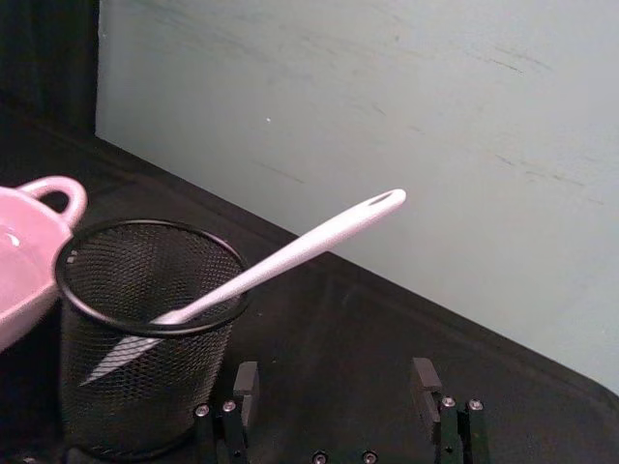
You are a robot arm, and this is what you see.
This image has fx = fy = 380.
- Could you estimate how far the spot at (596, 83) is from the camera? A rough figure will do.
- 56 cm
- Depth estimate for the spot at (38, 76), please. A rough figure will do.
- 79 cm
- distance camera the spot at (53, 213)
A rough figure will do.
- 25 cm
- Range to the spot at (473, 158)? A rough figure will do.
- 65 cm
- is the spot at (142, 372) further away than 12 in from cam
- no
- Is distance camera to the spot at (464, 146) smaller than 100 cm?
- yes
